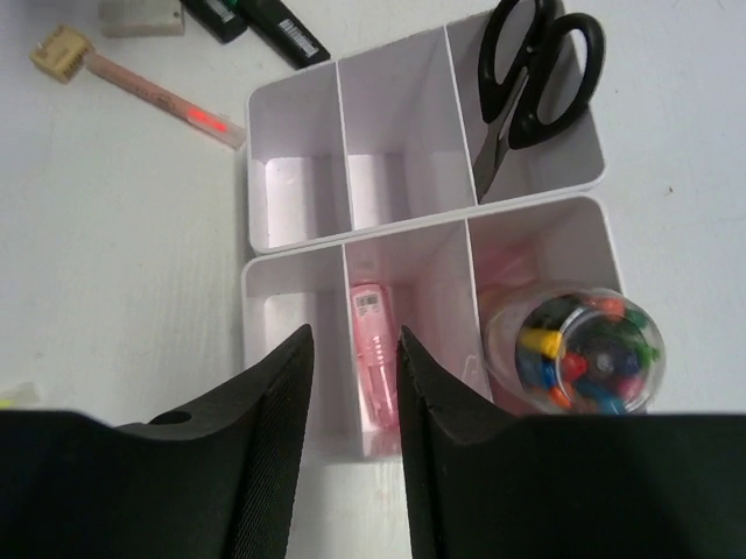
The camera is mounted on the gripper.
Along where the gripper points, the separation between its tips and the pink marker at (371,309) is 3.2 inches.
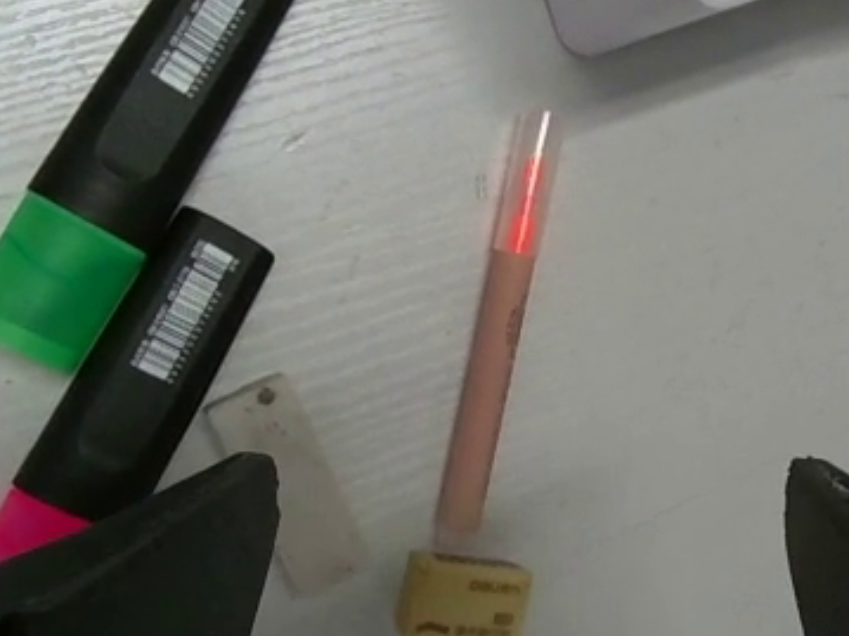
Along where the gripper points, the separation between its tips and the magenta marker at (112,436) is 1.4 inches.
